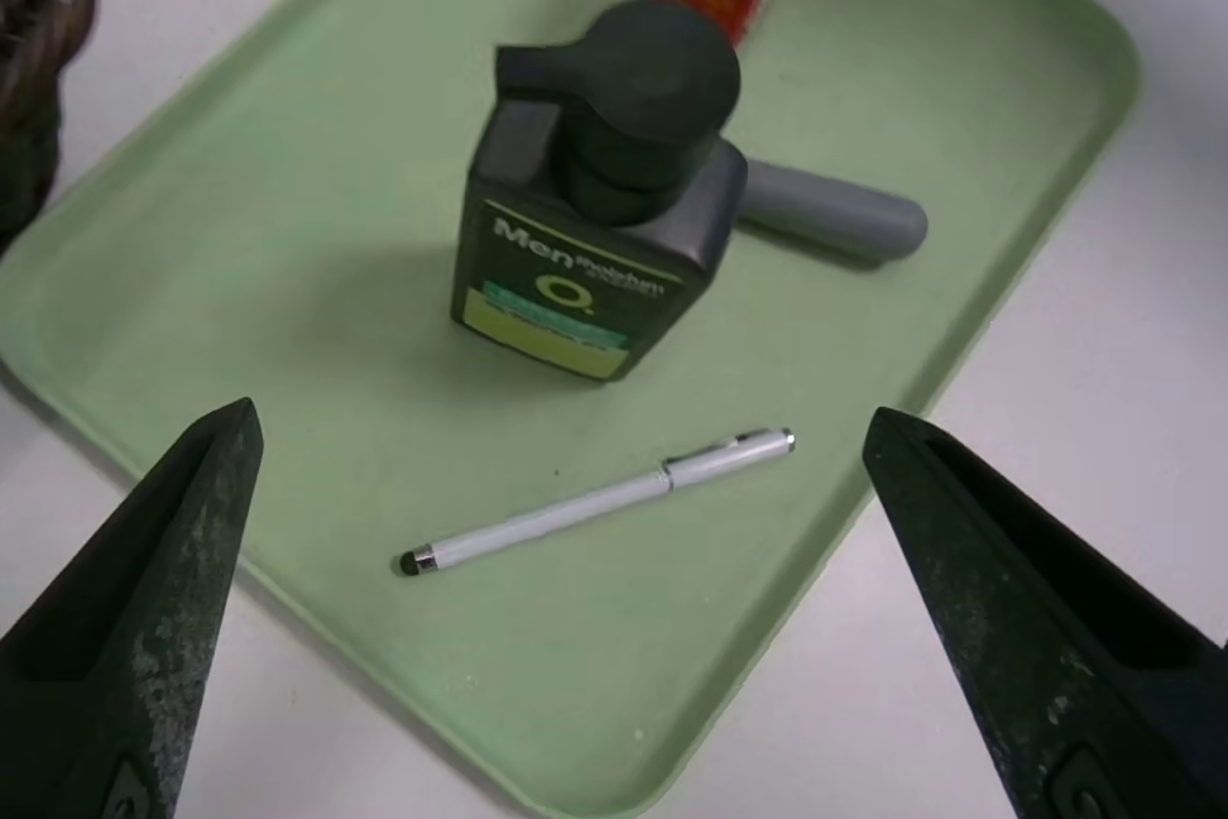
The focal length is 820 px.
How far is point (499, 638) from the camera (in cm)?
26.2
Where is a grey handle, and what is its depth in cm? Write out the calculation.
Pixel: (855, 220)
Edges: (823, 246), (841, 181)
Span in the image = √((841 − 823)² + (246 − 181)²) = 67 px
True span ≈ 2.3 cm
Depth = focal length × true span ÷ span in the image = 820 × 2.3 ÷ 67 = 28.1 cm
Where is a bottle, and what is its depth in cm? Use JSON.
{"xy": [609, 172], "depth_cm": 16.3}
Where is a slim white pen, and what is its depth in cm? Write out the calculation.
Pixel: (766, 444)
Edges: (400, 565), (793, 435)
Span in the image = √((793 − 400)² + (565 − 435)²) = 414 px
True span ≈ 14.0 cm
Depth = focal length × true span ÷ span in the image = 820 × 14.0 ÷ 414 = 27.7 cm
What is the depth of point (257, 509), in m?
0.26
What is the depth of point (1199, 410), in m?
0.31
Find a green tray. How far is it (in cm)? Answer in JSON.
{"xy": [233, 271], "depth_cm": 27.6}
